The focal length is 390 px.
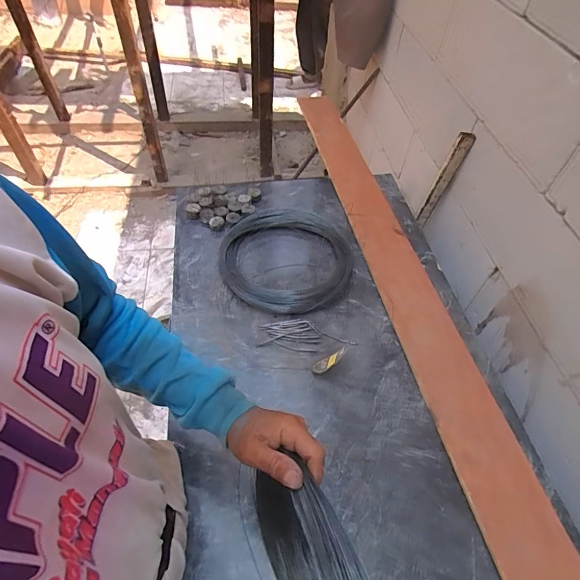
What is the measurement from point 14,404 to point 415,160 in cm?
126.2

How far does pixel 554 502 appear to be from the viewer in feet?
2.004

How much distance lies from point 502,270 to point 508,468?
1.452ft

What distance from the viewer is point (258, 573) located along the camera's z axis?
53.1 centimetres

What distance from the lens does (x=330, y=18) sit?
1863 mm

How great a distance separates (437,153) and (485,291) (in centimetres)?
42.8

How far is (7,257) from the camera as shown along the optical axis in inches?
9.76

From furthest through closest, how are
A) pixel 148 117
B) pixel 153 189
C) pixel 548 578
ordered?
1. pixel 153 189
2. pixel 148 117
3. pixel 548 578

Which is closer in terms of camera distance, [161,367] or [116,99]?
[161,367]

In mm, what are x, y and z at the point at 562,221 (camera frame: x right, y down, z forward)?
(499, -124, 711)

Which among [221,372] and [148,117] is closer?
[221,372]

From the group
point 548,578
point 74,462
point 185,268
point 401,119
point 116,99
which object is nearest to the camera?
point 74,462

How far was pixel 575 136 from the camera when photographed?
0.678 meters

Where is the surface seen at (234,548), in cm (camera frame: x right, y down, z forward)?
(-7.8, 36.4, 54.8)

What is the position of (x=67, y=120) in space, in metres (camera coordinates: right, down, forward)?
(-1.268, -0.967, 2.211)

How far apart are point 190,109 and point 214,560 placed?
252.5 centimetres

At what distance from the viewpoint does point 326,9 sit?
6.279 feet

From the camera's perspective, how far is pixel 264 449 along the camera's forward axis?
382mm

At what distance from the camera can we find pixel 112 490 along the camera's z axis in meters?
0.298

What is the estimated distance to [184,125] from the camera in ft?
7.893

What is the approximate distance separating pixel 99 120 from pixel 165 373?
237.2 cm

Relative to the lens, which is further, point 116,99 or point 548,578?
point 116,99

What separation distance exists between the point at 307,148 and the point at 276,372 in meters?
1.991
